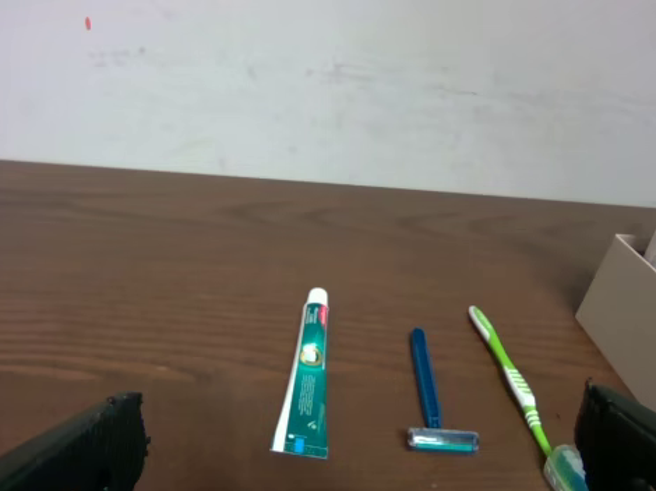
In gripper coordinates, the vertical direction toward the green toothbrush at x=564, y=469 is down.
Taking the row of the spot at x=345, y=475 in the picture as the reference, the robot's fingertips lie above it.
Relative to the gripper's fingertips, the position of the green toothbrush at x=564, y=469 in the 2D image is lower.
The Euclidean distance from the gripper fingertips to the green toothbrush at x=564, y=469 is 230 millimeters.
